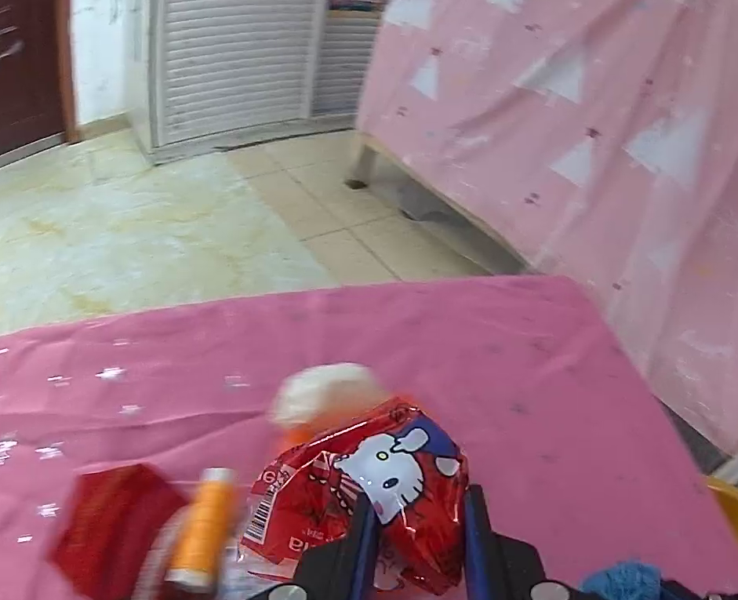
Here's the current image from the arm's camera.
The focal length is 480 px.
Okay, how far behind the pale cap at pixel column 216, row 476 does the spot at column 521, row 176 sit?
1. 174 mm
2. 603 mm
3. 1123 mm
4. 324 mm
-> 3
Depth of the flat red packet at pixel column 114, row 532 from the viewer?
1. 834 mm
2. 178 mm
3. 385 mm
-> 2
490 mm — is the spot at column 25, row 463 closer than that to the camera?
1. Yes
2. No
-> 1
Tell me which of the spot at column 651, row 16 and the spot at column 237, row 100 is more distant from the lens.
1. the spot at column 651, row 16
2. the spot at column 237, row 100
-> 2
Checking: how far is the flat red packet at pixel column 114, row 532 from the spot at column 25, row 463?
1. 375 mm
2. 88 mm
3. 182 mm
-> 2
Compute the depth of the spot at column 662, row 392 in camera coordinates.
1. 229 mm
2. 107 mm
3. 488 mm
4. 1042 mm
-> 4
